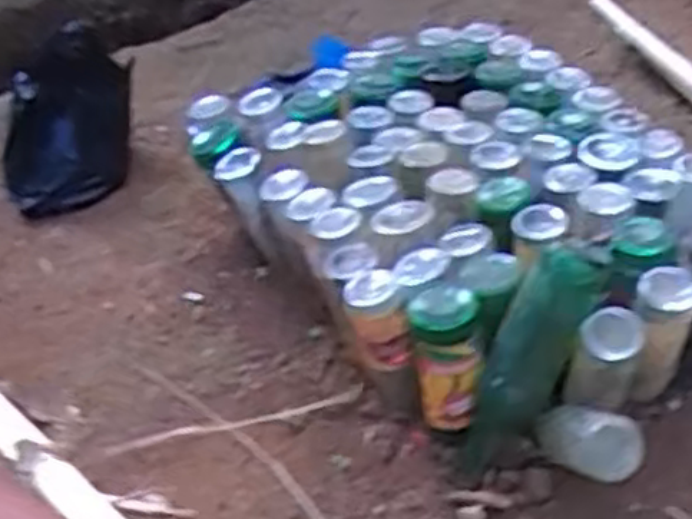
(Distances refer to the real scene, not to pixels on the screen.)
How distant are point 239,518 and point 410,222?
0.38 m

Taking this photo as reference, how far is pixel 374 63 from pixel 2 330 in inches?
26.37

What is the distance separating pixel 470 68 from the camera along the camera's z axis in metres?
1.39

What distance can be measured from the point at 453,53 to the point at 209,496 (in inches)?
28.87

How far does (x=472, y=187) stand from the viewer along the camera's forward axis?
1.16 metres

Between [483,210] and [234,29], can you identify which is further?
[234,29]

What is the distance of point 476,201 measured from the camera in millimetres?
1134

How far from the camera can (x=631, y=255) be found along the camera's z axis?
1026 millimetres

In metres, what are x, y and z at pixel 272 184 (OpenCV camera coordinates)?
(-0.092, -0.095, 1.224)

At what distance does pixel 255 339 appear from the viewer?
127.3 centimetres

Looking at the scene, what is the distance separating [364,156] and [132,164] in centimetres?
61.0

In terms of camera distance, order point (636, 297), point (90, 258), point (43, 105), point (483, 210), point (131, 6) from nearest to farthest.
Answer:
1. point (636, 297)
2. point (483, 210)
3. point (90, 258)
4. point (43, 105)
5. point (131, 6)

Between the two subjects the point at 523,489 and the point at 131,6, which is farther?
the point at 131,6

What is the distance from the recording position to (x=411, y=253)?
3.520 ft

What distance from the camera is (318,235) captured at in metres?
1.13

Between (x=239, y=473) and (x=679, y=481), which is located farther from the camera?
(x=239, y=473)

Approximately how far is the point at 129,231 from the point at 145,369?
36.3cm

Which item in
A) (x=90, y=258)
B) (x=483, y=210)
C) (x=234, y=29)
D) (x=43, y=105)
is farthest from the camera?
(x=234, y=29)

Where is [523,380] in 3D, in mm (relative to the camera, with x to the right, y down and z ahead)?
(181, 123, 994)

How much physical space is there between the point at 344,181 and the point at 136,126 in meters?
0.75

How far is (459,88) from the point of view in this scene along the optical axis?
1.35 m

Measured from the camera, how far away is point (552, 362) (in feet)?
3.21

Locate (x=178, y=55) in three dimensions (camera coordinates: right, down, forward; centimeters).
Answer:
(-36.9, -45.0, 214.1)
